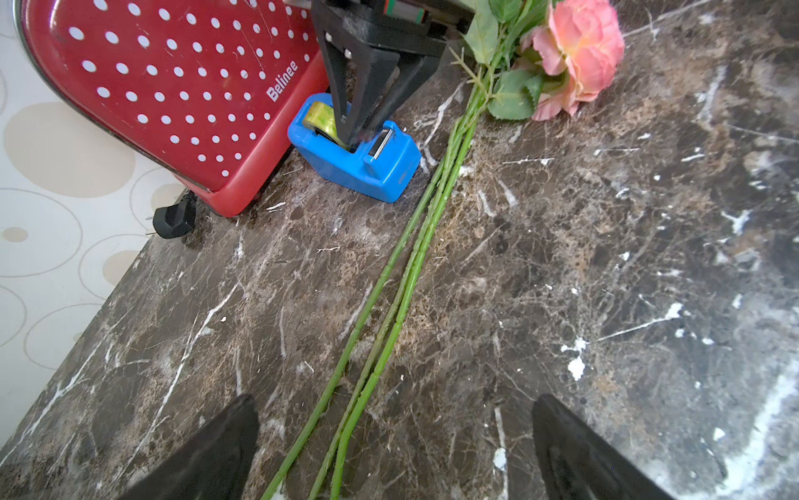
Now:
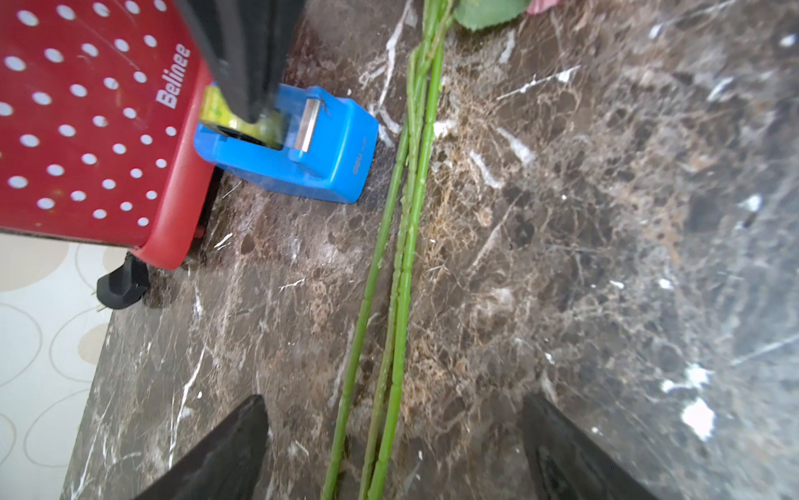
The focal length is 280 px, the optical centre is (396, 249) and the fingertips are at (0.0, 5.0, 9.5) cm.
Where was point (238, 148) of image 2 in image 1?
[323, 143]
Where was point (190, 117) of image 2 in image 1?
[282, 110]
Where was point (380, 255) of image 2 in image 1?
[404, 240]
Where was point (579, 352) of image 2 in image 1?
[519, 323]
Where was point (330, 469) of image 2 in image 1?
[330, 382]
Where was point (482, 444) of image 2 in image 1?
[447, 373]
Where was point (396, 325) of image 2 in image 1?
[405, 287]
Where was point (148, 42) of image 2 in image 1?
[275, 55]
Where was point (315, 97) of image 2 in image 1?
[390, 128]
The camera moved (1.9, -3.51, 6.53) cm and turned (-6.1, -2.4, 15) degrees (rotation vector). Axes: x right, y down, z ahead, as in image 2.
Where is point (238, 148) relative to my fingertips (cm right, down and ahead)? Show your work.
In image 1: (323, 143)
Lens distortion: small
Without the rotation = (323, 143) rotated by (6.1, 2.4, -15) degrees = (303, 131)
Disparity in x = 303 − 238 = 65 px
Pixels from centre = 303 − 396 = -93 px
Depth = (focal length × move right − pixels from centre × move ahead) ÷ disparity = (280 × 1.9 − (-93) × 6.53) ÷ 65 = (532 − (-607.29)) ÷ 65 = 1139.29 ÷ 65 = 17.5 cm
Right of the camera ≈ -9.9 cm
Down from the camera ≈ -5.9 cm
From the fingertips = (right, down, depth) − fingertips = (-9.9, -5.9, 17.5) − (0.0, 5.0, 9.5) = (-9.9, -10.9, 8.0) cm
Would the fingertips close on that exact spot? no
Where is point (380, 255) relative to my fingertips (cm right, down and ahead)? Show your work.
In image 1: (404, 240)
Lens distortion: small
Without the rotation = (404, 240) rotated by (6.1, 2.4, -15) degrees = (409, 207)
Disparity in y = 207 − 255 = -48 px
Pixels from centre = 207 − 249 = -42 px
Depth = (focal length × move down − pixels from centre × move ahead) ÷ disparity = (280 × (-3.51) − (-42) × 6.53) ÷ (-48) = (-982.8 − (-274.26)) ÷ (-48) = -708.54 ÷ (-48) = 14.8 cm
Right of the camera = (x − centre x) × depth ÷ focal length = (380 − 396) × 14.8 ÷ 280 = -0.8 cm
Down from the camera = (y − centre y) × depth ÷ focal length = (255 − 249) × 14.8 ÷ 280 = 0.3 cm
From the fingertips = (right, down, depth) − fingertips = (-0.8, 0.3, 14.8) − (0.0, 5.0, 9.5) = (-0.8, -4.7, 5.3) cm
Would the fingertips close on that exact spot? no
